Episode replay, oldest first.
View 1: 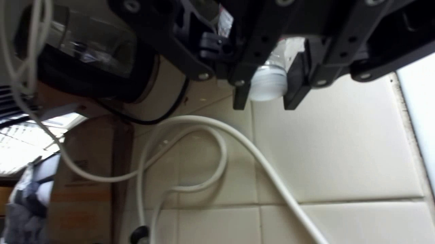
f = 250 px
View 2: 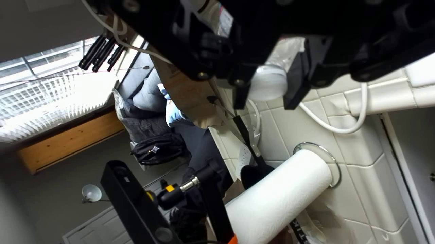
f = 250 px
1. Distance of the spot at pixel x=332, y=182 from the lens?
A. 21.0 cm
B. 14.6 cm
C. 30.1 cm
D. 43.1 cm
D
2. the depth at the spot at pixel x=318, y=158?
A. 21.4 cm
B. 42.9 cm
B
